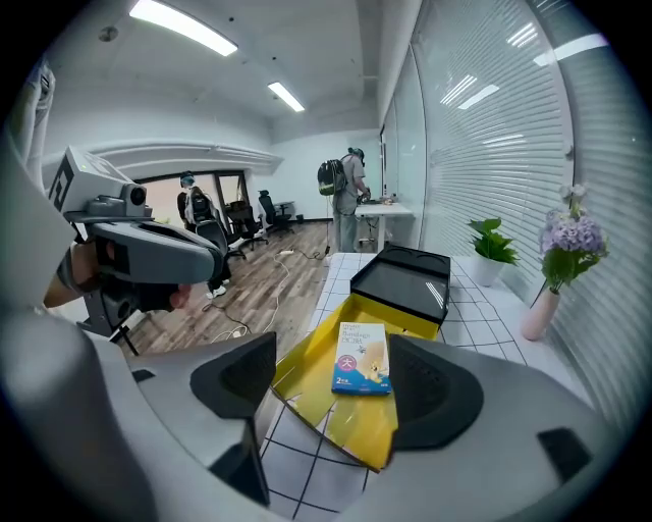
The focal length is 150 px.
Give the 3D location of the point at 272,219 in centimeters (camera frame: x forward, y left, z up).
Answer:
(363.5, 139.0, 101.5)

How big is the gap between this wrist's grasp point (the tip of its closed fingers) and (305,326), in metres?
1.277

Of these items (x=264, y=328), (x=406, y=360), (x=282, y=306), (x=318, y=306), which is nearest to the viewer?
(x=406, y=360)

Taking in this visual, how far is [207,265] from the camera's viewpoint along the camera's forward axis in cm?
9.0

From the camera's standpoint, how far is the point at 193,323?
1258mm

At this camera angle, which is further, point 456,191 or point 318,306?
point 456,191

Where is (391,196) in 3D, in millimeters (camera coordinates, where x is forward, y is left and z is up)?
(2023, -902, 920)

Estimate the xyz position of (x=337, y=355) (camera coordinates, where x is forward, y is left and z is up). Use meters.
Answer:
(0.235, -0.015, -0.159)

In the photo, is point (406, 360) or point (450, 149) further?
point (450, 149)

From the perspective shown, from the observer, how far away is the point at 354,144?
3385mm

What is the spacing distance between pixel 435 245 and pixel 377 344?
1054mm

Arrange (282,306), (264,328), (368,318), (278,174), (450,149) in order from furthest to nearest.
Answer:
(278,174)
(282,306)
(264,328)
(450,149)
(368,318)

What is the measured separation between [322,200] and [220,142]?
2806 millimetres

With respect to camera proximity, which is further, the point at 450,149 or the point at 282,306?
the point at 282,306

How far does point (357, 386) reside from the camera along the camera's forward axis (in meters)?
0.184

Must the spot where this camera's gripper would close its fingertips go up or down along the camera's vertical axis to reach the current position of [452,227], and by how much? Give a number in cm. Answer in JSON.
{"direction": "up", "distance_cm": 24.5}

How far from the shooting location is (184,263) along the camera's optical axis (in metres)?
0.079

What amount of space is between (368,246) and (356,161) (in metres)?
1.422

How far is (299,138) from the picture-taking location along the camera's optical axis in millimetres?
3533

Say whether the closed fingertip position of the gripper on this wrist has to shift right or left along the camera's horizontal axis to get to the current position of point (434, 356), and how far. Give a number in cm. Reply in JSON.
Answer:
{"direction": "right", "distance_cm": 5.1}

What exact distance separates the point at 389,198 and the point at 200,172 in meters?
3.583

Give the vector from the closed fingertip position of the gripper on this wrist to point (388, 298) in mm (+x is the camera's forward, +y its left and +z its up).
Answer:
(197, -132, -25)

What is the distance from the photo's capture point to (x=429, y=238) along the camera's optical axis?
3.597 ft

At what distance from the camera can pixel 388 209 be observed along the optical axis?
1666 millimetres

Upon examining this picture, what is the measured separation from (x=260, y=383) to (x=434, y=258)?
484 millimetres

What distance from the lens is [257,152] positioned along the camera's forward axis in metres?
2.864

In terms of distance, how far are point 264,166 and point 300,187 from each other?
4.027 ft
